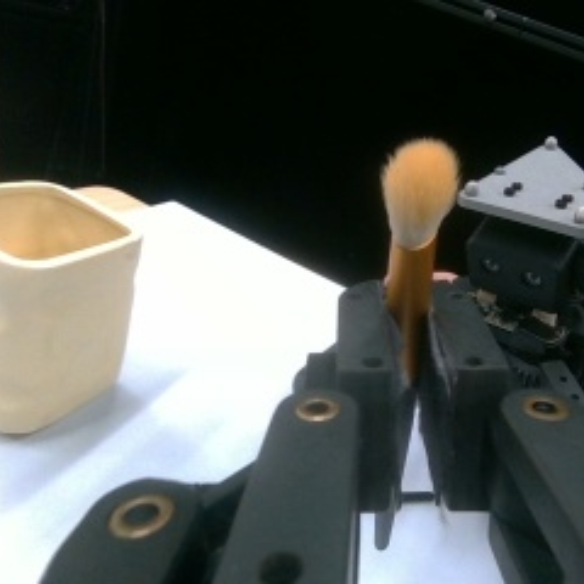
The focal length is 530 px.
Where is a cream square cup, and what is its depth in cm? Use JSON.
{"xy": [25, 310], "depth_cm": 24.1}
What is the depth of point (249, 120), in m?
1.205
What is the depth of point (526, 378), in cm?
21.5
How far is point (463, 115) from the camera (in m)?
1.039
